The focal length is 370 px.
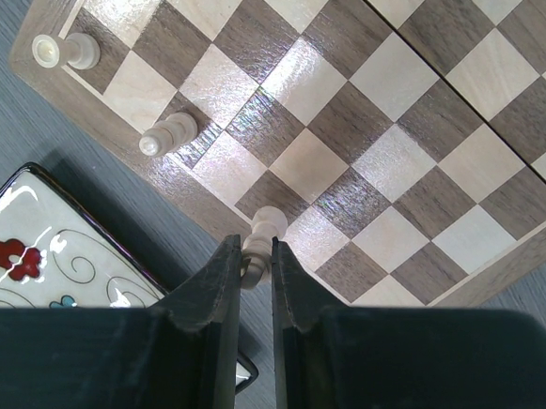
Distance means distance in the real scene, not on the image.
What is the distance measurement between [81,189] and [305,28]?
17.7 cm

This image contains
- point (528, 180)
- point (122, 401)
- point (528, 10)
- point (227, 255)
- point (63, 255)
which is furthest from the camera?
point (63, 255)

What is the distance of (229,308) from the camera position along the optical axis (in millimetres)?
80

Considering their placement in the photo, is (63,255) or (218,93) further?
(63,255)

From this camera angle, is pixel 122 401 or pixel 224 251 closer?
pixel 122 401

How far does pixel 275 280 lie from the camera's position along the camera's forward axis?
99mm

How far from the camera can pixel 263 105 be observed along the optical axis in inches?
7.23

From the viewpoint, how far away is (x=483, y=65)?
0.544 feet

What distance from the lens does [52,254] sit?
0.827ft

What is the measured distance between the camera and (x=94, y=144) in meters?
0.230

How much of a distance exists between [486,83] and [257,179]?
118 millimetres

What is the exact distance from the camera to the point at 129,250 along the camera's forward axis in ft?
0.767

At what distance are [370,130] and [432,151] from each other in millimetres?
32

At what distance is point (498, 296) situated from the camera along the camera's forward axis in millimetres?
236

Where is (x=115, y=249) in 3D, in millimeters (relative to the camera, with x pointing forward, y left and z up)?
(231, 100, -29)

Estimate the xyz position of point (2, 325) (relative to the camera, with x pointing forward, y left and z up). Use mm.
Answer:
(32, 24, -11)

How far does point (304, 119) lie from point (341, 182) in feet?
0.126

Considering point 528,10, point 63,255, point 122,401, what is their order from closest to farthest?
point 122,401
point 528,10
point 63,255

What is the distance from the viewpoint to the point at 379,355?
0.032 metres

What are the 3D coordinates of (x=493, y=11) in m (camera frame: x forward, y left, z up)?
(0.158, -0.095, 0.083)

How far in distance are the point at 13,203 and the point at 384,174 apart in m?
0.228

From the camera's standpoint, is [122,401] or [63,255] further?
[63,255]

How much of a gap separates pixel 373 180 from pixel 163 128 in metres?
0.107
